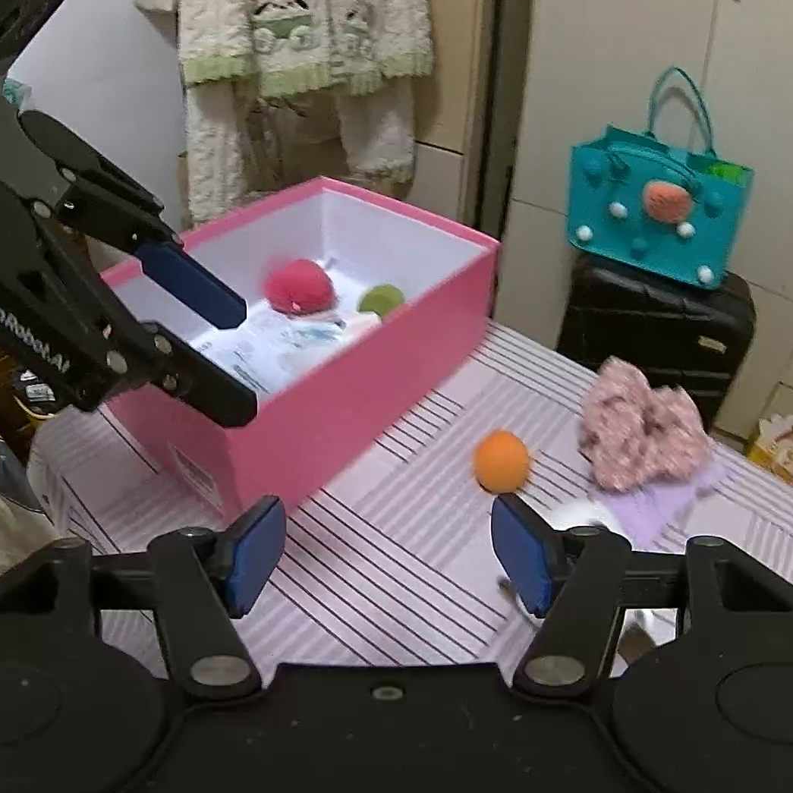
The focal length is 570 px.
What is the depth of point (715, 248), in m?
0.80
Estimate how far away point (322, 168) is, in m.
1.46
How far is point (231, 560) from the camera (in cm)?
10.1
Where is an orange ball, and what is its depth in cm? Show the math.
Pixel: (501, 459)
Opposite edges: (493, 494), (510, 432)
Size in the image = √((510 − 493)² + (494 − 432)²) = 64 px
True size ≈ 4.5 cm
Distance from the camera = focal length × true size ÷ size in the image = 570 × 4.5 ÷ 64 = 40.1 cm
